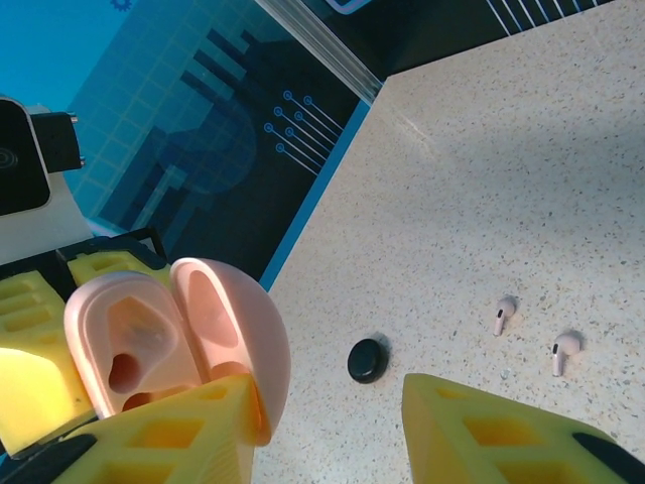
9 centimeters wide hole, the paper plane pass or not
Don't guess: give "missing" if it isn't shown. missing
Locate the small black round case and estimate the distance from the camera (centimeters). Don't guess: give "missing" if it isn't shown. (367, 360), 42 centimeters
